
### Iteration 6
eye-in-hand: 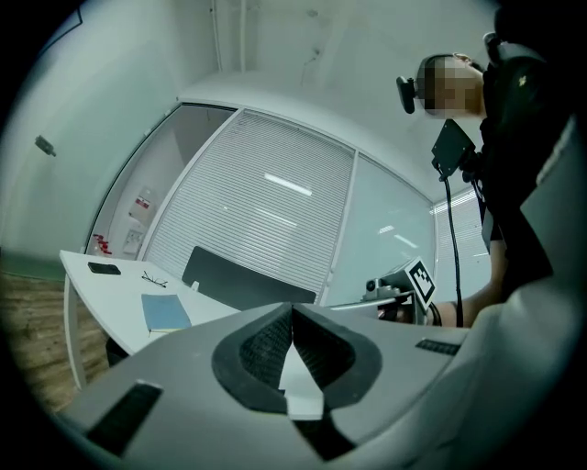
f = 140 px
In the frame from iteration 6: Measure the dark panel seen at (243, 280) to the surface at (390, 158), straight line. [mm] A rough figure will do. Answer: 1872 millimetres

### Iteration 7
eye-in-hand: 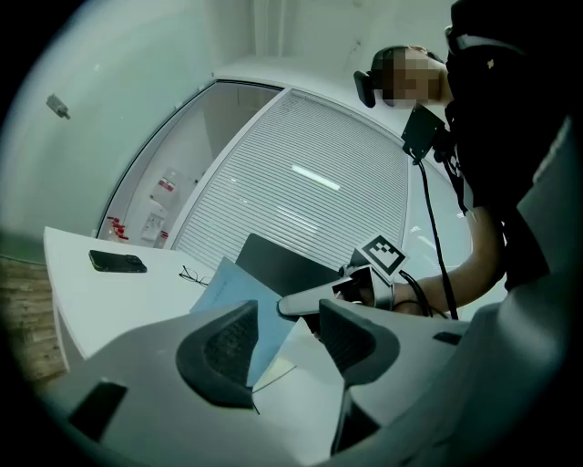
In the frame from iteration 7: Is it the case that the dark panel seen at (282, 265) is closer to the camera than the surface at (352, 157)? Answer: yep

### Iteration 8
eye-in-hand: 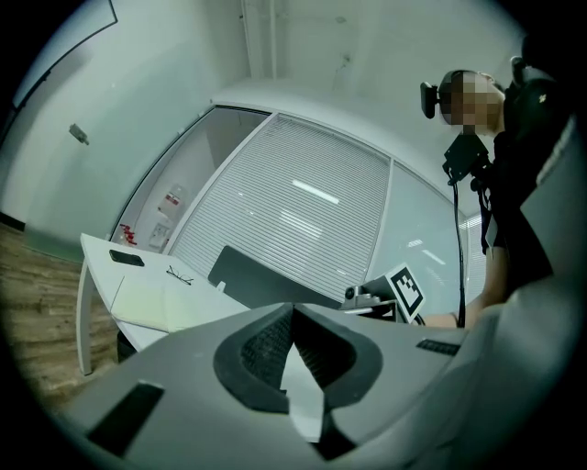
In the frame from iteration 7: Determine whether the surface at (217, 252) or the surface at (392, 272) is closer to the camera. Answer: the surface at (392, 272)
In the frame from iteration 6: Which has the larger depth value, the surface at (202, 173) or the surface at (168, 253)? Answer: the surface at (202, 173)
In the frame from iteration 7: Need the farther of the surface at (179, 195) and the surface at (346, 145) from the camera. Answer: the surface at (179, 195)
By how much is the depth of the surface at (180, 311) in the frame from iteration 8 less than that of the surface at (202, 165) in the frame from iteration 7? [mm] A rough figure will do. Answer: 1535 millimetres
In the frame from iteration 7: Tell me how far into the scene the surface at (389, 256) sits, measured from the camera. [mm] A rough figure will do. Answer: 161 millimetres
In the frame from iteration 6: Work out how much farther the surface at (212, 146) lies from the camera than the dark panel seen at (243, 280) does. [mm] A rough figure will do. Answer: 227 millimetres
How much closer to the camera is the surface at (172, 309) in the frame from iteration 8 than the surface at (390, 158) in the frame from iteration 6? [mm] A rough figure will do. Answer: 971 millimetres
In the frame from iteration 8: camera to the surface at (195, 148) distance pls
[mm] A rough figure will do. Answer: 1586 millimetres
